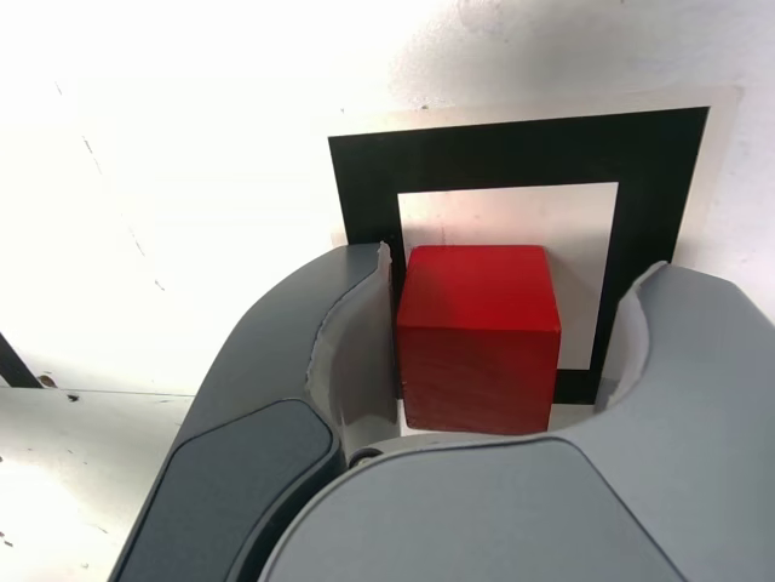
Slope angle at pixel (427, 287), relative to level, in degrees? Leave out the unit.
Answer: 87
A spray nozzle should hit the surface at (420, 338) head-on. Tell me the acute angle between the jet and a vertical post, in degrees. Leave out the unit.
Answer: 6
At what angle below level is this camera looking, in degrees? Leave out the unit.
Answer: 54
